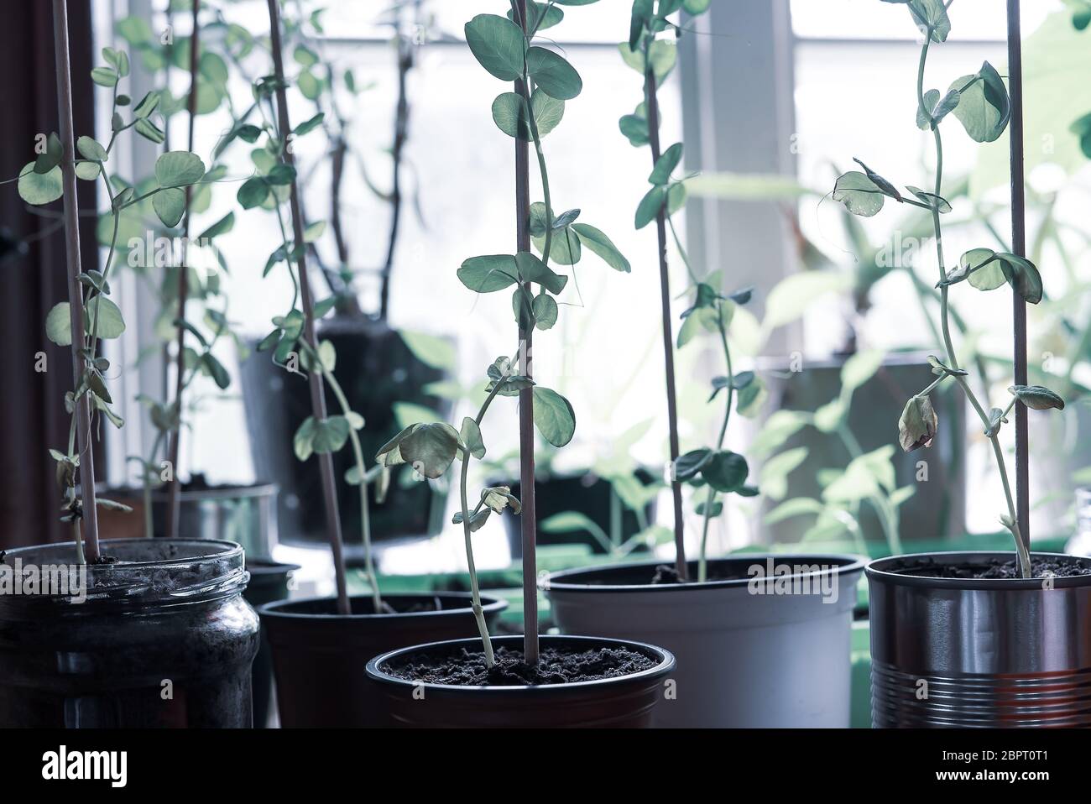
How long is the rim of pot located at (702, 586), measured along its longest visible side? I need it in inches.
4.7

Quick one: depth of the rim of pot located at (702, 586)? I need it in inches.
20.8

